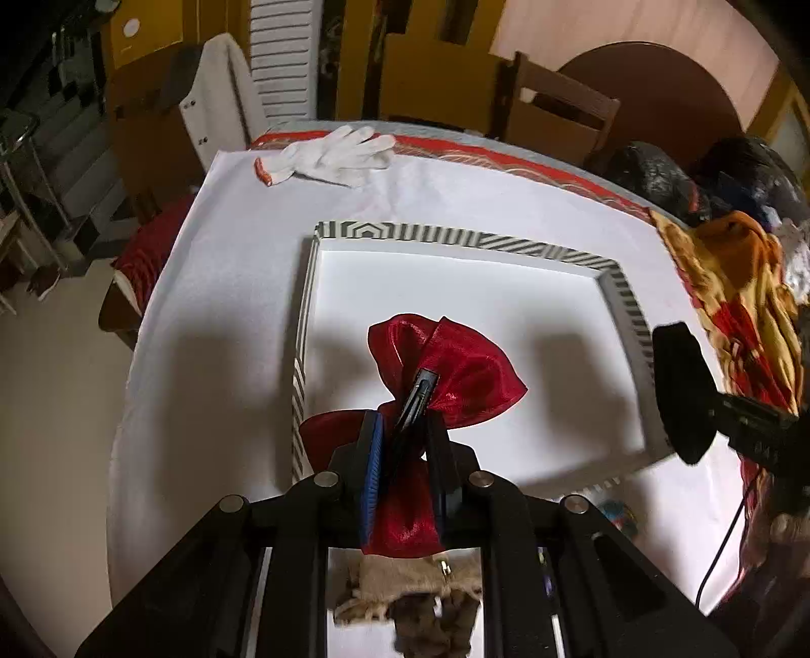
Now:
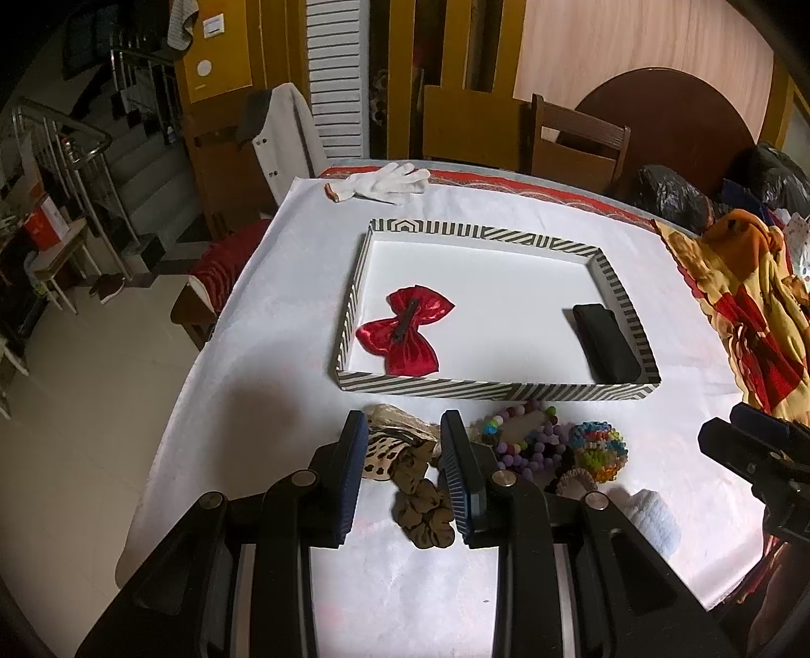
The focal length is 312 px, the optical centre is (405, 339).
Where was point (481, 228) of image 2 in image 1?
[478, 235]
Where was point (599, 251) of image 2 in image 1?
[615, 265]
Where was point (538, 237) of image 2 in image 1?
[549, 247]
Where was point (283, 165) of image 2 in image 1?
[214, 130]
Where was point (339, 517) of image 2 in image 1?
on the gripper
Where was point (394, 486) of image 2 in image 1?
[393, 622]
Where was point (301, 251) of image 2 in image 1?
[220, 273]
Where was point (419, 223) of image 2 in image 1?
[389, 227]
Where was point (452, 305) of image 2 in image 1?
hidden
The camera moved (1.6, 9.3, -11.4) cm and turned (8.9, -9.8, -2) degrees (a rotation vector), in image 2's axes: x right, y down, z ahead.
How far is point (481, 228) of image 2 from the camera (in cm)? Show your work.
Match in image 1: (478, 235)
Lens distortion: too large to triangulate
Depth by eye ~ 37.9 cm
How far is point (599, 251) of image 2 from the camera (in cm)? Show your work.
Match in image 1: (615, 265)
Lens distortion: too large to triangulate
Depth by eye ~ 37.5 cm
